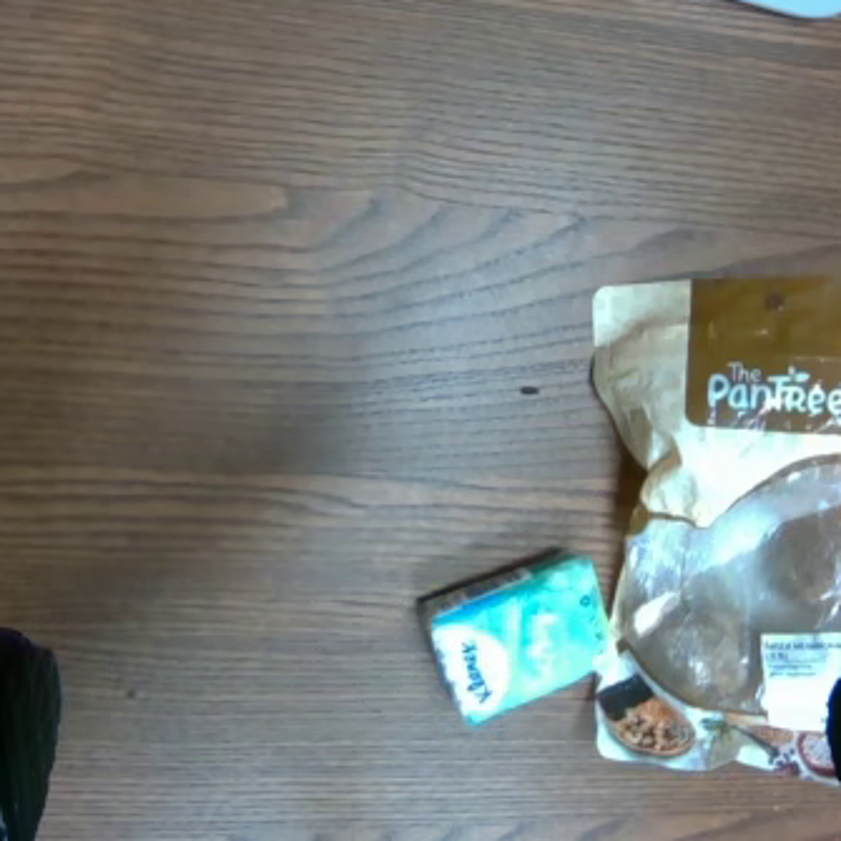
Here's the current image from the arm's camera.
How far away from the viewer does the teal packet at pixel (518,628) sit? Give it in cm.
Approximately 34.7 cm.
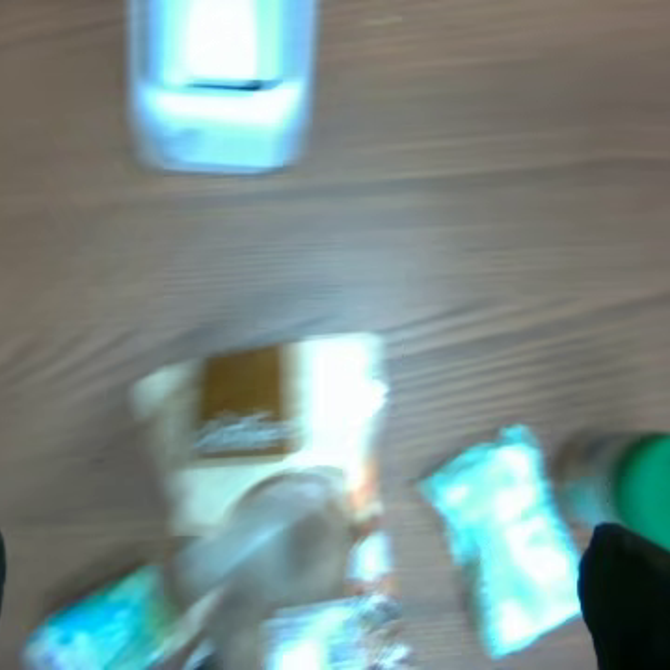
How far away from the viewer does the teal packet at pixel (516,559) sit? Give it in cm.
Approximately 37.6 cm.
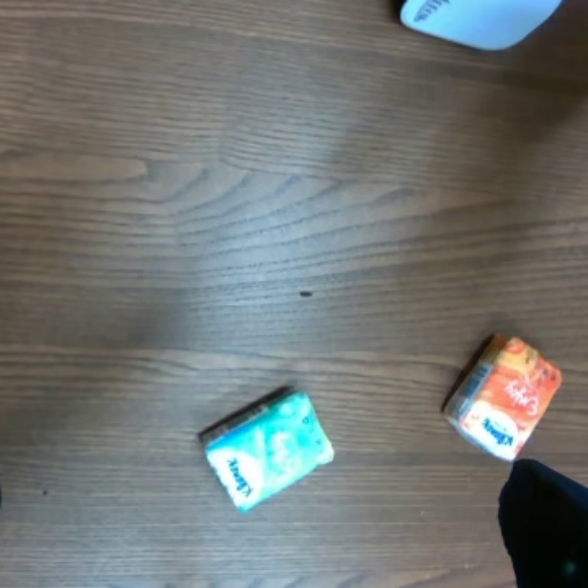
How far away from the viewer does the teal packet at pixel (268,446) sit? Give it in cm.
Approximately 34.1 cm.
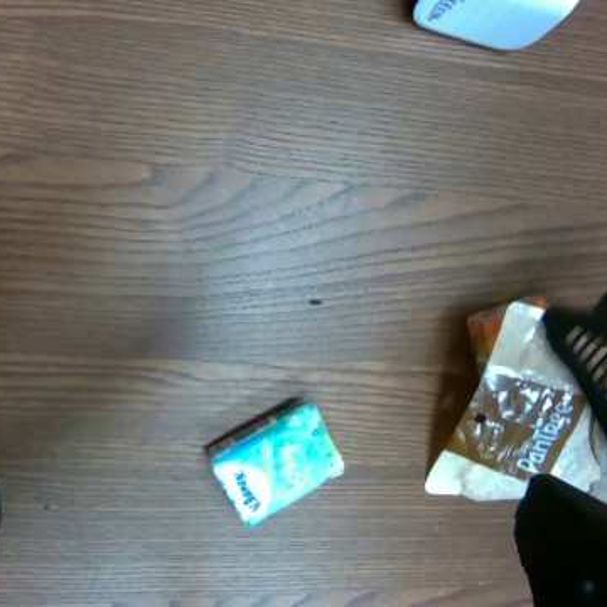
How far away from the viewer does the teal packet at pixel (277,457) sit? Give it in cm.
Approximately 34.1 cm.
